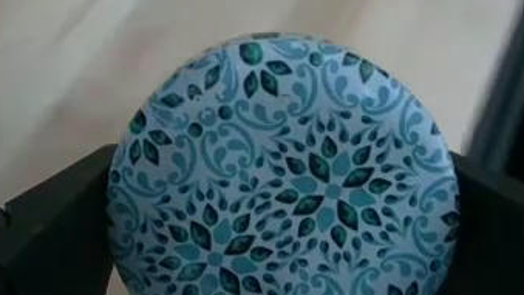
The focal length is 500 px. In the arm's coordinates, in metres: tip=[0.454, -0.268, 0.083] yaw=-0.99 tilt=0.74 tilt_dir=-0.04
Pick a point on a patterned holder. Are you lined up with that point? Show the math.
Patterned holder: pixel (285, 212)
Going straight down, the gripper lands at: (276, 168)
Offset right in the image: about -0.011 m
Offset up in the image: about -0.010 m
Image right, in the arm's axes = (cos(yaw), sin(yaw)) = (cos(-0.99), sin(-0.99)) = (0.549, -0.836)
Image up, in the arm's axes = (-sin(yaw), cos(yaw)) = (0.836, 0.549)
Move = offset right * image right + offset up * image up = -0.011 * (0.549, -0.836) + (-0.010) * (0.836, 0.549) = (-0.014, 0.004) m
Target = tip + move = (0.454, -0.268) + (-0.014, 0.004) = (0.440, -0.264) m
Distance to move = sqrt((-0.014)^2 + 0.004^2) = 0.015 m
Lined up (within 0.02 m)? 0.015 < 0.02, so yes
